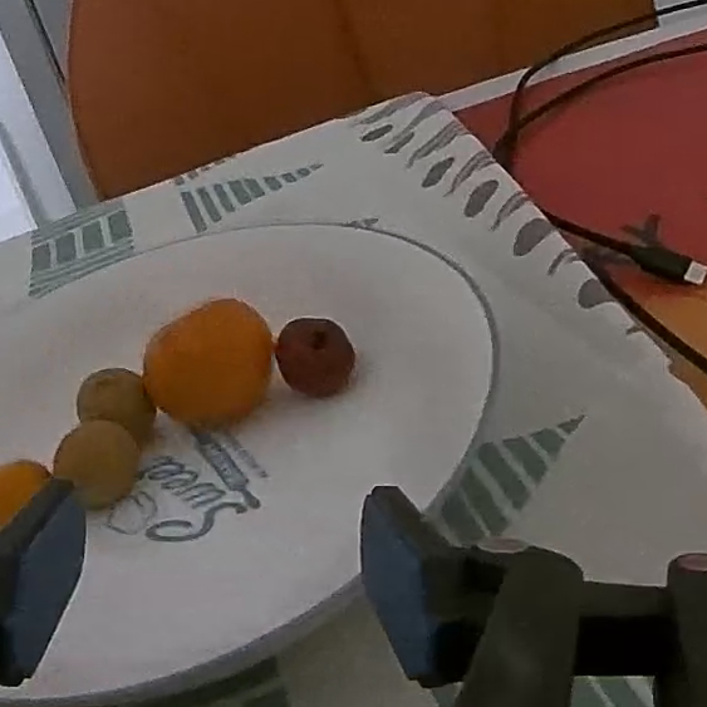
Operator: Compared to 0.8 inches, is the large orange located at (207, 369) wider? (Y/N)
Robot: Y.
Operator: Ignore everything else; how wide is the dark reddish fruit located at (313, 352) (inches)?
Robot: 1.0 inches.
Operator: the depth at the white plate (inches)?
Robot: 10.1 inches.
